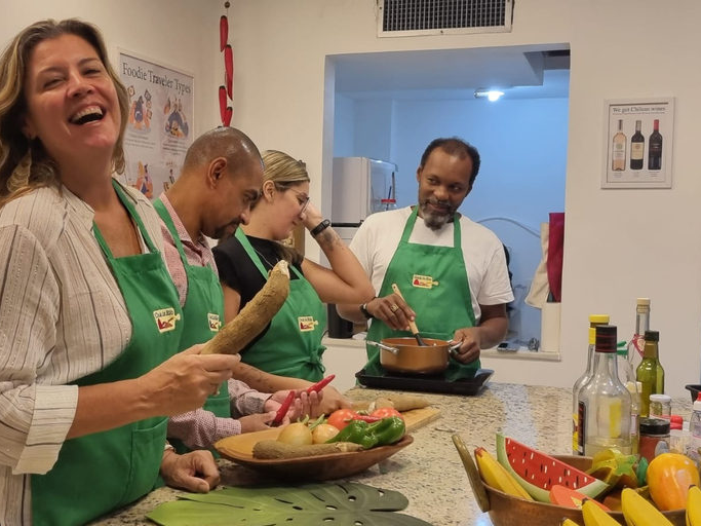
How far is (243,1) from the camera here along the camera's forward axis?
383cm

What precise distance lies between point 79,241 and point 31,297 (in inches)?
4.9

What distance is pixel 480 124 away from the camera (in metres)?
6.06

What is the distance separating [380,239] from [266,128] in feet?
4.02

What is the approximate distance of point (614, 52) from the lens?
325cm

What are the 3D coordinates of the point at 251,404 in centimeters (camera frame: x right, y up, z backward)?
(-24, -34, -173)

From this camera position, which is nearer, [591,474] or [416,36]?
[591,474]

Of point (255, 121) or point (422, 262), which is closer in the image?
point (422, 262)

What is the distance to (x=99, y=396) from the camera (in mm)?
1011

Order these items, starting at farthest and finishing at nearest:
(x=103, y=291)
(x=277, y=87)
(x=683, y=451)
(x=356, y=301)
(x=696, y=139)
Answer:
(x=277, y=87), (x=696, y=139), (x=356, y=301), (x=683, y=451), (x=103, y=291)

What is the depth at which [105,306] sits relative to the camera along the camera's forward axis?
1080 mm

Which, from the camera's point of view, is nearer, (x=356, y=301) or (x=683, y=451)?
(x=683, y=451)

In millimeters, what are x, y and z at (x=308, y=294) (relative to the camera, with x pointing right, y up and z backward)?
(-121, -90, -2064)

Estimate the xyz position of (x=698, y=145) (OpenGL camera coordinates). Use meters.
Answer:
(1.55, 0.52, -3.16)

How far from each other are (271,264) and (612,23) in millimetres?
2168

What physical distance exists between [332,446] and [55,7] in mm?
2347

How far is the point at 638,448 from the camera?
4.41 ft

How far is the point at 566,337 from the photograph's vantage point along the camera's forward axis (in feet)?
11.0

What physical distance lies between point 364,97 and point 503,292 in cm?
344

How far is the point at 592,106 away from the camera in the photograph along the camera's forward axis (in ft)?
10.8

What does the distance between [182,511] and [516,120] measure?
5.35 meters

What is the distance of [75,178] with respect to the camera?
1.17m

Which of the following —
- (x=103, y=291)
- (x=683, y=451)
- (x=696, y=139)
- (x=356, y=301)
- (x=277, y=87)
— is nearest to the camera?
(x=103, y=291)
